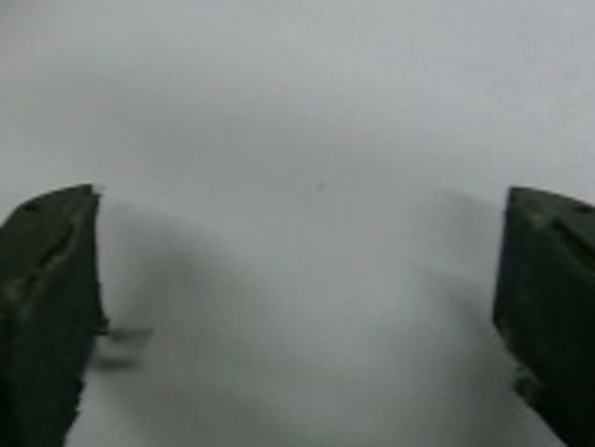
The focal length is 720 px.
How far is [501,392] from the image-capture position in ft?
0.358

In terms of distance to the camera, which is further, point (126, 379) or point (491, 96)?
point (491, 96)

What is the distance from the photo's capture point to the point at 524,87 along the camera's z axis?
13.2 centimetres

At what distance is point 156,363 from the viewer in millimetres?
107

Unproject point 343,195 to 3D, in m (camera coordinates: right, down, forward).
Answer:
(0.007, -0.005, 0.121)

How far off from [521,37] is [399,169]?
0.125 feet

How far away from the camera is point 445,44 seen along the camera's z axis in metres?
0.135

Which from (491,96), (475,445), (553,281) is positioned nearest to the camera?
(553,281)

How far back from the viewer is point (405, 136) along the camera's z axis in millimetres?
126

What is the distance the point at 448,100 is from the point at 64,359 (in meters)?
0.083

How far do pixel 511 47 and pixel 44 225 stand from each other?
9.4 cm

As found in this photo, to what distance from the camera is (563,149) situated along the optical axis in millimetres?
127

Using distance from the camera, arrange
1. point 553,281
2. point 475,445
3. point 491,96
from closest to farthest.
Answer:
point 553,281 → point 475,445 → point 491,96

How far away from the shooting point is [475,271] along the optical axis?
11.7cm

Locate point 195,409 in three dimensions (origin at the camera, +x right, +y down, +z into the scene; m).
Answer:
(-0.015, 0.027, 0.105)

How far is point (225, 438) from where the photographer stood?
104mm

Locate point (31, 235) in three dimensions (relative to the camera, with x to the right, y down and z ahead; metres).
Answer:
(-0.030, 0.001, 0.078)

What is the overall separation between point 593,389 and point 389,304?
41 mm

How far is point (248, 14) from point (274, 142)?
2.9 centimetres

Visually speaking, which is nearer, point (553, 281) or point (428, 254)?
point (553, 281)

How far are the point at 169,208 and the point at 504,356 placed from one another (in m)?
0.057

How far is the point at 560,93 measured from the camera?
132mm
